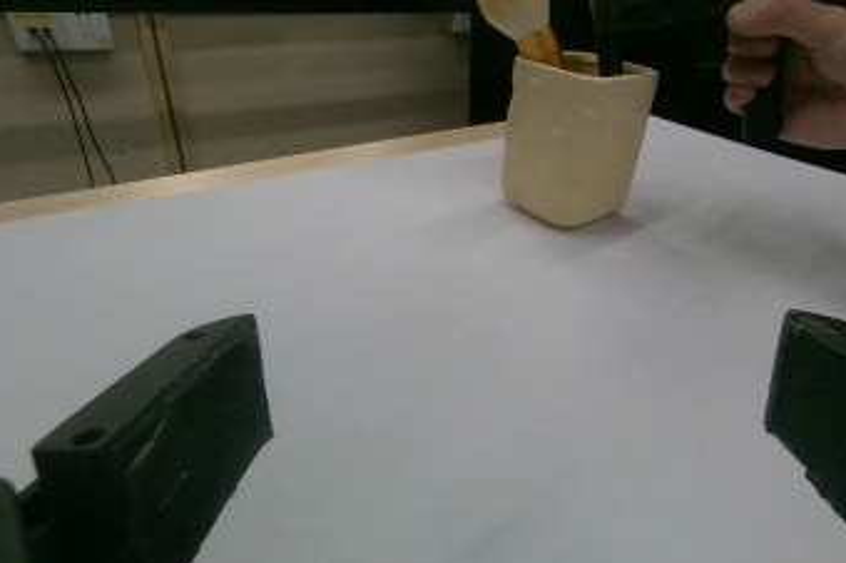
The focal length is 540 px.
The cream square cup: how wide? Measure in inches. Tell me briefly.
3.9 inches or so.
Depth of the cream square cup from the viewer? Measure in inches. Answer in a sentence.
I'd say 13.8 inches.
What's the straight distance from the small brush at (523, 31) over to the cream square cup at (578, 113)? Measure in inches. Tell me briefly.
About 2.6 inches.
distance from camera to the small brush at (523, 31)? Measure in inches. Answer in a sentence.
The small brush at (523, 31) sits about 13.9 inches away.
